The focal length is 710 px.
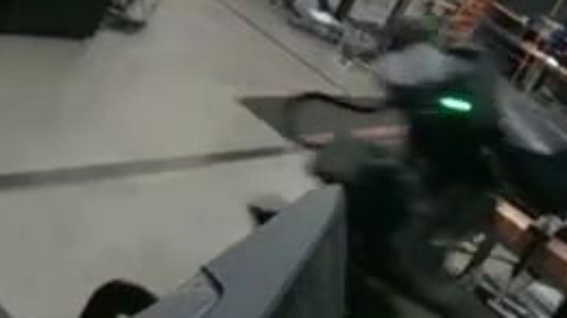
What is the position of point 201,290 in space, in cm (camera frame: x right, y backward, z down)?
(-0.8, -7.6, 1.3)

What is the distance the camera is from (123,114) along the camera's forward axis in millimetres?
3213

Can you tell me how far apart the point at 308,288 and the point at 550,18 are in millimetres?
5270

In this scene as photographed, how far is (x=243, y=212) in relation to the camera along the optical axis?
295.7 cm

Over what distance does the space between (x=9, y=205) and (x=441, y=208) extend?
209.6 cm

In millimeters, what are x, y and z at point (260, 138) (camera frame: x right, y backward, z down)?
(-99, -3684, -111)

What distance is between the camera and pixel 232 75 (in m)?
4.283

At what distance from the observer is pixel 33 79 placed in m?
3.117

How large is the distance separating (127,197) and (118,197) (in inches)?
1.49

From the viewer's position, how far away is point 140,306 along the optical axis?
0.711 m

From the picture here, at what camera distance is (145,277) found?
2322 mm

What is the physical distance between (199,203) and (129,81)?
0.973 metres

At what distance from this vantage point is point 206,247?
2615 millimetres

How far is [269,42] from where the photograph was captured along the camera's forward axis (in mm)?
5280

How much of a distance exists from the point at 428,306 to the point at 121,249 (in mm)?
2034

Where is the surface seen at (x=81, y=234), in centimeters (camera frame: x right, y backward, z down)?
(-60.2, -236.8, 22.5)

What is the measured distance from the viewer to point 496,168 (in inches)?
17.63

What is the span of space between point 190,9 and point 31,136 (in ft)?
8.252
